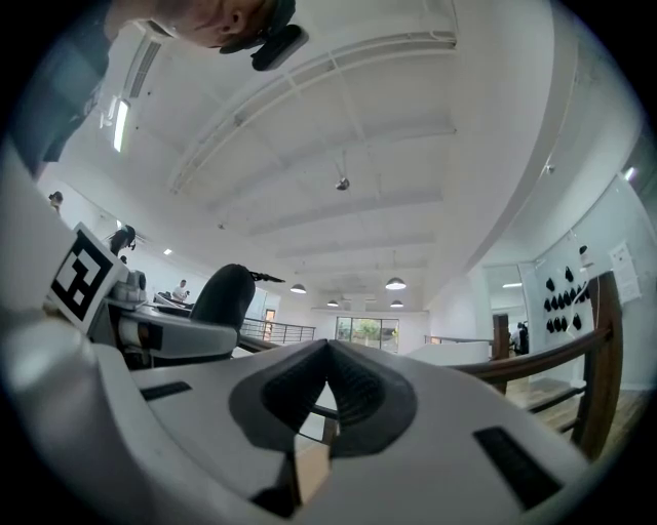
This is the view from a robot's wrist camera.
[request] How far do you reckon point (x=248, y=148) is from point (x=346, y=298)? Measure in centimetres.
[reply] 678
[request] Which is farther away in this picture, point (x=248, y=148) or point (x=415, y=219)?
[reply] point (x=415, y=219)
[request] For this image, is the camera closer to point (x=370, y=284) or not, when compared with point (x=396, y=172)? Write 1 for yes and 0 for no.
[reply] 0
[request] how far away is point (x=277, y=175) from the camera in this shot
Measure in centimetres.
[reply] 276
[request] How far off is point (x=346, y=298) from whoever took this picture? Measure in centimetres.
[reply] 736
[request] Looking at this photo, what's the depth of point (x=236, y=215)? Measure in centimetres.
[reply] 397
